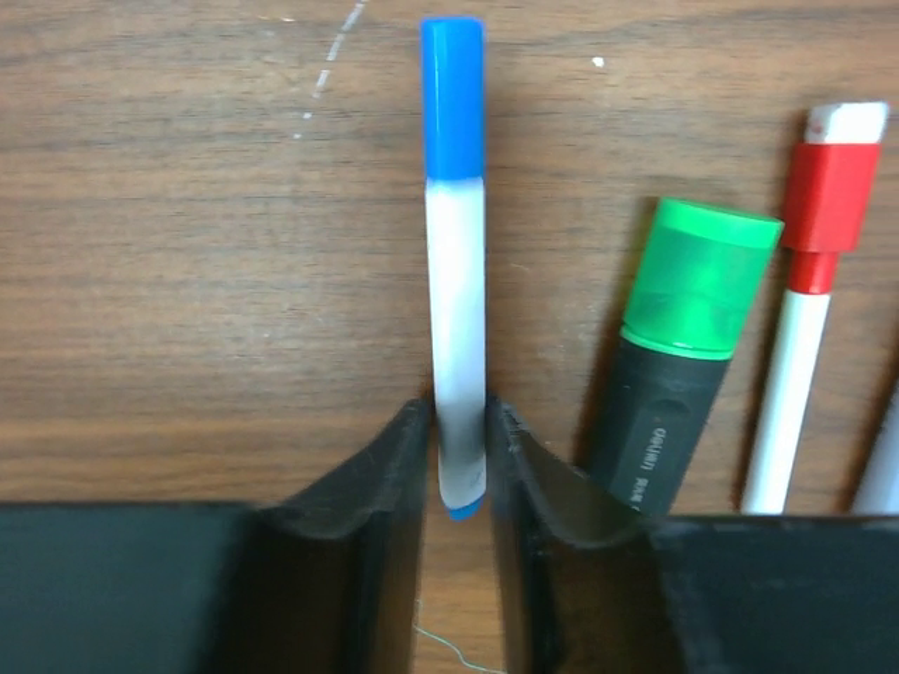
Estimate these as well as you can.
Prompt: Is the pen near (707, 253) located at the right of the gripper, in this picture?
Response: yes

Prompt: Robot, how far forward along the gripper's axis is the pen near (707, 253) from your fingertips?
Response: ~1.1 cm

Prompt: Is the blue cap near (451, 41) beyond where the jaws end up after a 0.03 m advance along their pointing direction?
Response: no

